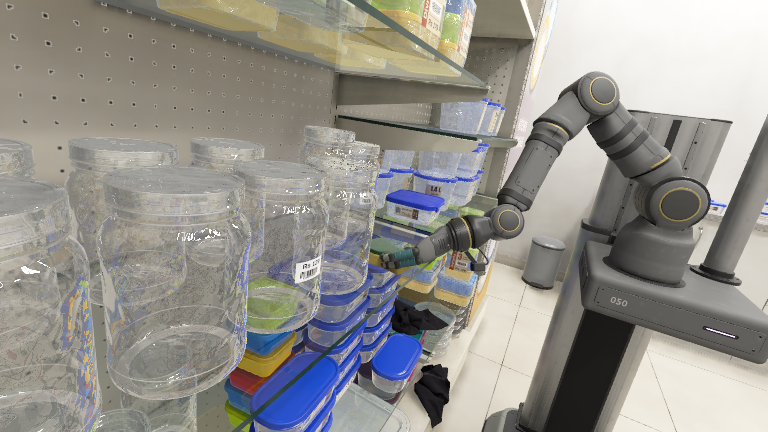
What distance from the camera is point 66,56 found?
45.6cm

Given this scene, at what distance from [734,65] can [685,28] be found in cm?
38.4

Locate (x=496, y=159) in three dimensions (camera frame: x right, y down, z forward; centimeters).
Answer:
(48.8, -24.5, 153.6)

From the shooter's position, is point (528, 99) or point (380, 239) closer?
point (380, 239)

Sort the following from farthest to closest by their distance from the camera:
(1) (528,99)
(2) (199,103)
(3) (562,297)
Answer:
(1) (528,99), (3) (562,297), (2) (199,103)

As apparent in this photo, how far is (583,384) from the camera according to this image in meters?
1.023

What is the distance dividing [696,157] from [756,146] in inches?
4.01

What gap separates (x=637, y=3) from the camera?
2.449 m

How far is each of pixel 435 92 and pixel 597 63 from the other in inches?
95.88

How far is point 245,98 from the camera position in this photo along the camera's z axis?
0.714 metres

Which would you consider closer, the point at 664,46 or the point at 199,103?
the point at 199,103

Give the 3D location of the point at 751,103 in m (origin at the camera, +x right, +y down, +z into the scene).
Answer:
(2.372, -0.726, 2.283)

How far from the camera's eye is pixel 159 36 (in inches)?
21.49

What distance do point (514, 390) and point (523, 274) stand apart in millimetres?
1402

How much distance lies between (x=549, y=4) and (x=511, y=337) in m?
1.709

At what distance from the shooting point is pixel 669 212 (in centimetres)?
67.6

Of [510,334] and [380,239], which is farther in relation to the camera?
[510,334]

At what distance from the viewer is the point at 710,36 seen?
7.588 feet

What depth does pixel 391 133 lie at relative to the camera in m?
0.930

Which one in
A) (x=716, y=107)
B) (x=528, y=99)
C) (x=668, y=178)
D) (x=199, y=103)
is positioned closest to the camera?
(x=199, y=103)

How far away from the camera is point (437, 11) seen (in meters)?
0.541

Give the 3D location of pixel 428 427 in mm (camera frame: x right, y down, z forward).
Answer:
(157, 746, 1249)

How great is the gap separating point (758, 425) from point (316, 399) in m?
2.280
